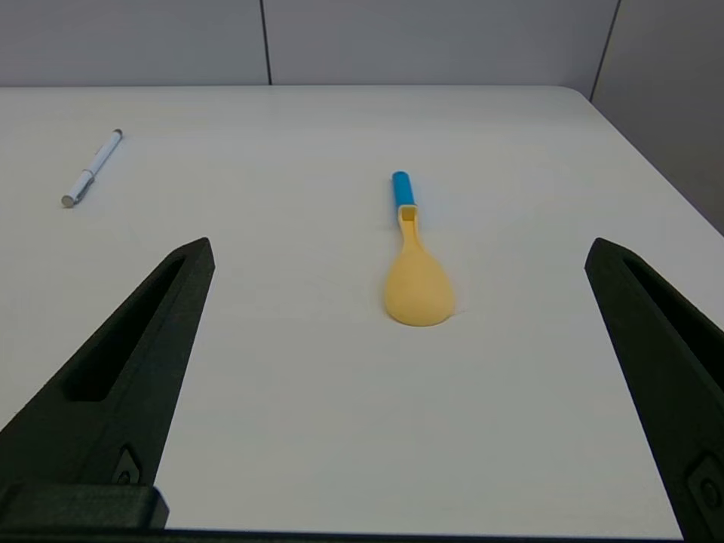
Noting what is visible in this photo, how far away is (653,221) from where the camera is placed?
372 mm

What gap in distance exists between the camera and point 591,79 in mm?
594

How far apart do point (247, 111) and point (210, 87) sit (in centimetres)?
10.7

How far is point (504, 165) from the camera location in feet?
1.470

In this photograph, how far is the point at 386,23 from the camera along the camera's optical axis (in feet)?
1.880

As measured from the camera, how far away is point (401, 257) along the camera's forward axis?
1.087ft

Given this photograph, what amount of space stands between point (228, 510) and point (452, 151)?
0.374 meters

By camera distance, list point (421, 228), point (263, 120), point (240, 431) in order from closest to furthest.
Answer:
point (240, 431), point (421, 228), point (263, 120)

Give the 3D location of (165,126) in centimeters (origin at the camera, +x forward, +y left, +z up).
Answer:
(54.3, 22.2, 16.4)

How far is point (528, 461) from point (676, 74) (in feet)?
1.842

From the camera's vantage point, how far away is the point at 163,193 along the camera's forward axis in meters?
0.422

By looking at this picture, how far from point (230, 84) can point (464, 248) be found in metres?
0.430

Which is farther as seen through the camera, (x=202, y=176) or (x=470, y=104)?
(x=470, y=104)

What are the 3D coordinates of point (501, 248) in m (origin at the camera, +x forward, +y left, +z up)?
(0.348, -0.099, 0.016)

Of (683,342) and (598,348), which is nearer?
(683,342)

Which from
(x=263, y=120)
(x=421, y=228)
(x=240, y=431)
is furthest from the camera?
(x=263, y=120)

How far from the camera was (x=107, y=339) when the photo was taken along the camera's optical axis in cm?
9.0

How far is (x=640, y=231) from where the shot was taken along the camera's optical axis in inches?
14.24

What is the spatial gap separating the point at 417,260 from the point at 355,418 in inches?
4.84

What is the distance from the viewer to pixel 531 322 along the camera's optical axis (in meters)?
0.290

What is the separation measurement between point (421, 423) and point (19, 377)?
21.9 cm

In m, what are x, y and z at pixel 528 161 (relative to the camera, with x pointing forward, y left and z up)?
(0.452, -0.153, 0.102)

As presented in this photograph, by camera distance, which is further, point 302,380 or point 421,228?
point 421,228
